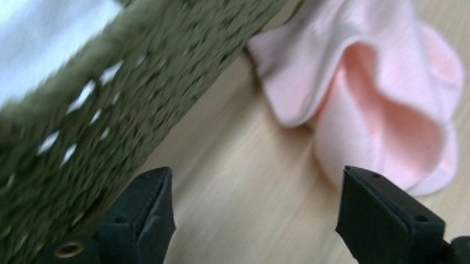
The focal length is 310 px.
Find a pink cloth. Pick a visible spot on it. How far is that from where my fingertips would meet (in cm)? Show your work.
Where the fingertips would meet: at (253, 189), depth ≈ 11.4 cm
Pink cloth: at (360, 72), depth ≈ 14.6 cm
Ahead = object depth − fingertip depth = 14.6 − 11.4 = 3.2 cm
Right of the fingertips ≈ 5.4 cm
Down from the fingertips ≈ -5.4 cm
Total distance = √(ahead² + right² + down²) = √(3.2² + 5.4² + (-5.4)²) = 8.3 cm
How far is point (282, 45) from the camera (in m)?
0.168
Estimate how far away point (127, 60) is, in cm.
8.4
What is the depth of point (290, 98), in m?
0.157
